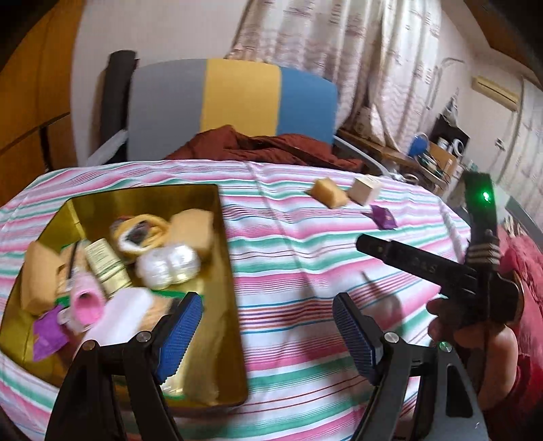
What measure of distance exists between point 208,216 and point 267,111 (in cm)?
88.4

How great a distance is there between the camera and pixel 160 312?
0.158 metres

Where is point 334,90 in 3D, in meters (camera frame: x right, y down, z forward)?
(0.399, -0.865, 0.960)

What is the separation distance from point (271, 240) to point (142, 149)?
2.915 ft

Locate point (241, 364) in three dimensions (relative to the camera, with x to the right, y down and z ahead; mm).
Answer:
(-17, 86, 122)

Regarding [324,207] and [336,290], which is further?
[324,207]

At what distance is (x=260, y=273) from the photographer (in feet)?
0.799

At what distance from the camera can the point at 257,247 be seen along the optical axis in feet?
0.906

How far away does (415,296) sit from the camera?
249 millimetres

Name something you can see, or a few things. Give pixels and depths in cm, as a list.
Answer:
- gold tin (227, 271): 18.8 cm

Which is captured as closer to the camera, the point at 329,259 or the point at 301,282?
the point at 301,282

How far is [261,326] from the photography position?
193 mm

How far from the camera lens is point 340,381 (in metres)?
0.155

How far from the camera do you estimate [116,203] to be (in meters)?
0.261

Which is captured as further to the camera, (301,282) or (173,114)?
(173,114)

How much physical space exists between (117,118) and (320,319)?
1.178 meters

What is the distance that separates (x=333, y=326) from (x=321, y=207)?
0.244 metres

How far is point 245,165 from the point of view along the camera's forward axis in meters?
0.479
